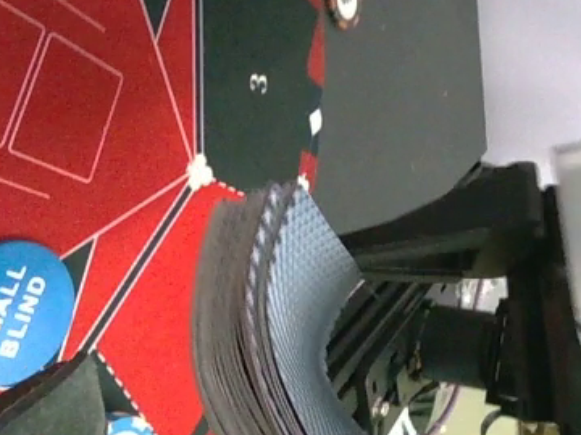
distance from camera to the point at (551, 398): 18.5 cm
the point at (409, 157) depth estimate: 50.7 cm
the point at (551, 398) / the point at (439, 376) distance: 33.0 cm
